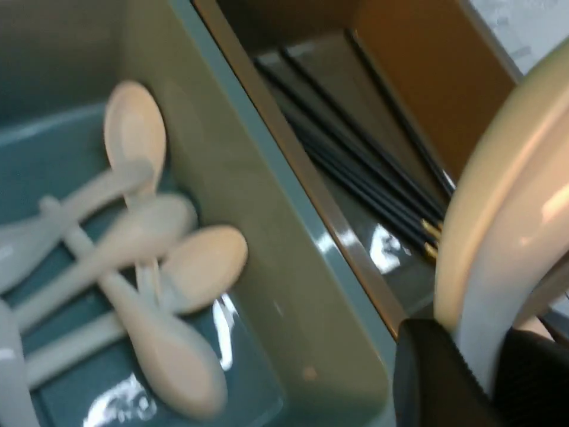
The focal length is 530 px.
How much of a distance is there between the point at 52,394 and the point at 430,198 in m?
0.326

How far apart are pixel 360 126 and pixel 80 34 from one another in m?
0.239

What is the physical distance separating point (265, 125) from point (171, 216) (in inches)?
3.28

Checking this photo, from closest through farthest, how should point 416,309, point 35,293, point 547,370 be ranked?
1. point 547,370
2. point 35,293
3. point 416,309

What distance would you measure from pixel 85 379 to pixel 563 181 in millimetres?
277

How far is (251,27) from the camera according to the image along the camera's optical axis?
43.6 centimetres

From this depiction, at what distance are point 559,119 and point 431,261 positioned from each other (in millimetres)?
343

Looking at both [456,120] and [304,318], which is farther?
[456,120]

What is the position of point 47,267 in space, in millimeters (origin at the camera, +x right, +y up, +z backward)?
(-143, -32, -320)

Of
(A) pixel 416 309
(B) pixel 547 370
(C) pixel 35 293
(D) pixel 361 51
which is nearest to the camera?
(B) pixel 547 370

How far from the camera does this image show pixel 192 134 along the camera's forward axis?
36.2 cm

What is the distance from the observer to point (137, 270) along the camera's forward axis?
1.080 feet

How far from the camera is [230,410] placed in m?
0.329

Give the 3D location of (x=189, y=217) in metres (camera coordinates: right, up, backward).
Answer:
(-0.062, -0.003, -0.350)

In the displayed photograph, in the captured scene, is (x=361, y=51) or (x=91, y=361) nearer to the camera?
(x=91, y=361)

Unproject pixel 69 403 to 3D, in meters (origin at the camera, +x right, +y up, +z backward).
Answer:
(-0.120, -0.106, -0.296)

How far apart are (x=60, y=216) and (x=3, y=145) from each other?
7.0 cm

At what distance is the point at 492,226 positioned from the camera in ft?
0.365

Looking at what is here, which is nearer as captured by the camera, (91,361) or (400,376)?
(400,376)

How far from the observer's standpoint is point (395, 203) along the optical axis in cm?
44.8

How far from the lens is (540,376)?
99 millimetres

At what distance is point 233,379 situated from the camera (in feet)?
1.109

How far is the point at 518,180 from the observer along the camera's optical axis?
11.2 cm
